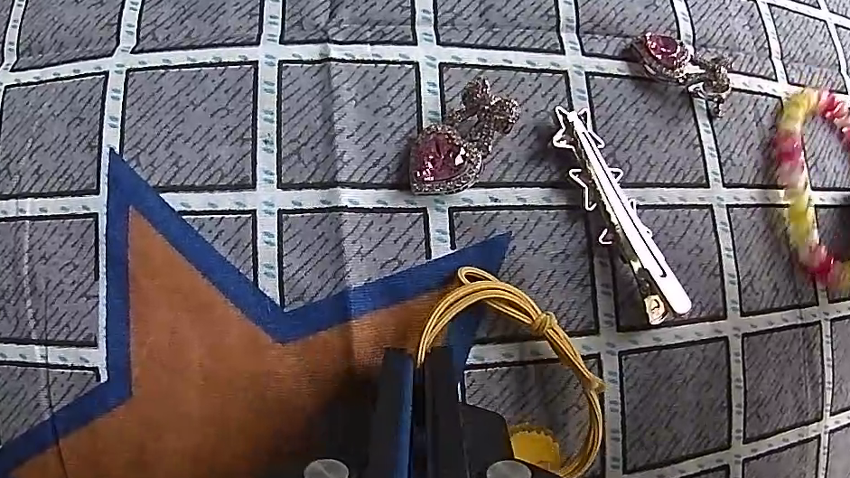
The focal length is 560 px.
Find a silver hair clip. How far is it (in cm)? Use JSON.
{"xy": [622, 225], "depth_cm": 13.6}
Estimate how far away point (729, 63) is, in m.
0.146
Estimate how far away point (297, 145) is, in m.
0.137
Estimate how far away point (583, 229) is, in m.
0.142
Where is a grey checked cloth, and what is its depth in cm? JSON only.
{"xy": [52, 53], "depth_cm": 13.4}
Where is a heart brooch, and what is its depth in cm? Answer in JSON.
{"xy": [446, 159], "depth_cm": 13.5}
